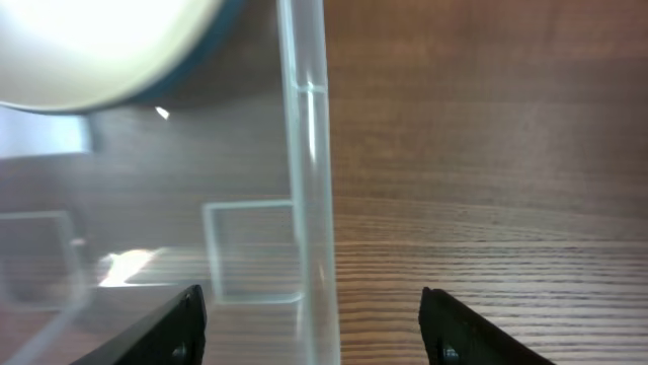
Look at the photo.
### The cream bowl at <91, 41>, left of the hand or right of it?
left

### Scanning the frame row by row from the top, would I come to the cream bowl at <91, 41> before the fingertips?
yes

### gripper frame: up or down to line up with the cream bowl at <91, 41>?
up

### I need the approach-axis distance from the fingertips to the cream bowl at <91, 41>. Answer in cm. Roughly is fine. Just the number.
13

